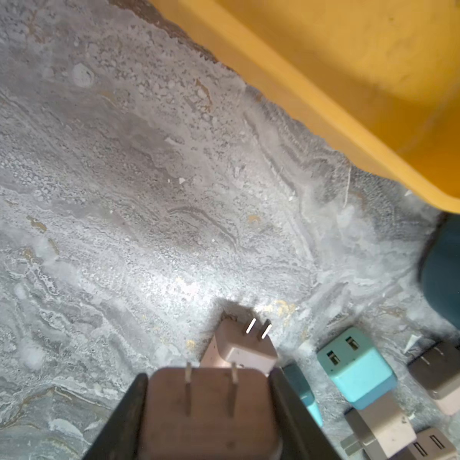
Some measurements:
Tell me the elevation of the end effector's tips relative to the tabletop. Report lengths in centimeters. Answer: Roughly 8.4 cm
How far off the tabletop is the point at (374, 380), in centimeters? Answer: Roughly 2.7 cm
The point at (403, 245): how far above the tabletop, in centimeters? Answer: Roughly 0.0 cm
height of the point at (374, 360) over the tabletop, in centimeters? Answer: Roughly 2.6 cm
